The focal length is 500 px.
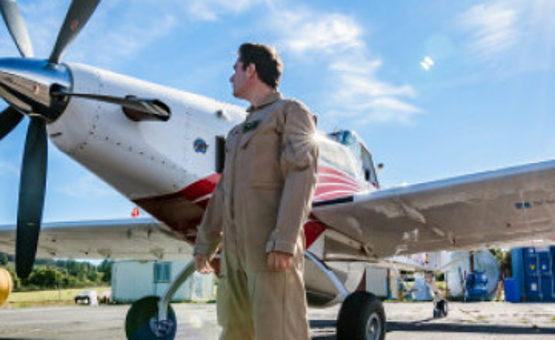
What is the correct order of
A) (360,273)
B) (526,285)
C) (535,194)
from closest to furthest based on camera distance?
1. (535,194)
2. (360,273)
3. (526,285)

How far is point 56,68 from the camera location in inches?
205

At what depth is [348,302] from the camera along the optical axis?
19.8ft

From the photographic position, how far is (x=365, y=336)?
571 centimetres

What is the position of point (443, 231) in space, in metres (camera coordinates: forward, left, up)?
(8.01, -2.74, -1.03)

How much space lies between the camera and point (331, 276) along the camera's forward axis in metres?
6.42

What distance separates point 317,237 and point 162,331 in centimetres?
300

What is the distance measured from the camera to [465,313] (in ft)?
57.5

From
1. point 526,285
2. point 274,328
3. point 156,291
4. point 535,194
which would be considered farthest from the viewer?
point 156,291

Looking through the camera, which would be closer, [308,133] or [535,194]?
[308,133]

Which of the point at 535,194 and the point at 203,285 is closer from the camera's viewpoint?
the point at 535,194

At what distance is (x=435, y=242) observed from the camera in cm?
863

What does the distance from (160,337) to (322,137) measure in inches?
161

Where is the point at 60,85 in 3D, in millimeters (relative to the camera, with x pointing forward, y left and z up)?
(5125, 2146, 821)

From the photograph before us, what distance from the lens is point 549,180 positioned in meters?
5.96

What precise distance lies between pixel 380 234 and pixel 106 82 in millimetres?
4604

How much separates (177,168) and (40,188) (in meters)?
1.55

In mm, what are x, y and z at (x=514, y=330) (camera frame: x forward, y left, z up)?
(10229, -5089, -3450)

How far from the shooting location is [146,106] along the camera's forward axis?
545cm

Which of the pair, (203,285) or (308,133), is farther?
(203,285)

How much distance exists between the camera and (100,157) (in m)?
5.50

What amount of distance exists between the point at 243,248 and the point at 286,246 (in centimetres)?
28

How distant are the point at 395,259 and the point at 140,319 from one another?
5.35 meters
